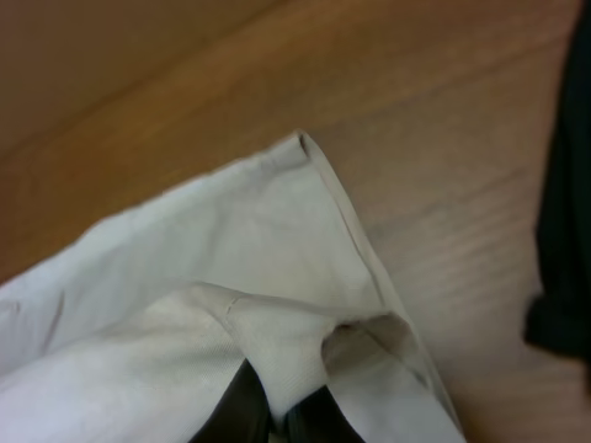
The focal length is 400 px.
The point at (164, 163) — depth? -> Approx. 38.6 centimetres.
The point at (366, 49) — depth? -> Approx. 35.5 centimetres.
The point at (262, 106) — depth? -> Approx. 37.1 centimetres.
The point at (75, 143) — depth? -> Approx. 43.5 centimetres.
